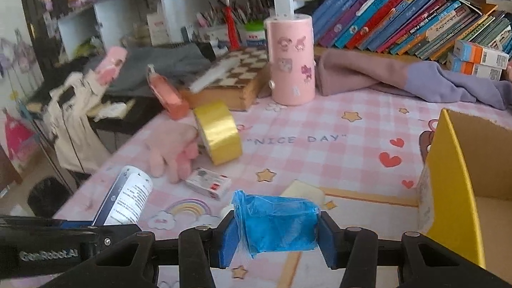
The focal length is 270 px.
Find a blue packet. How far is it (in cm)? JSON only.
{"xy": [271, 222], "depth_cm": 12.6}
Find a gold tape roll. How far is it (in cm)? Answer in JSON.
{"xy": [215, 121], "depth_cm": 33.7}
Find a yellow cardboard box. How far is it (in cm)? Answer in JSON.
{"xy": [495, 187], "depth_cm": 25.7}
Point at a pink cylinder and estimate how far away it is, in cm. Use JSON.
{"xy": [288, 34], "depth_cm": 41.4}
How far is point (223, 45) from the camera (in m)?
0.780
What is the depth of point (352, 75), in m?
0.524
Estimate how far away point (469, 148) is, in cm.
24.6
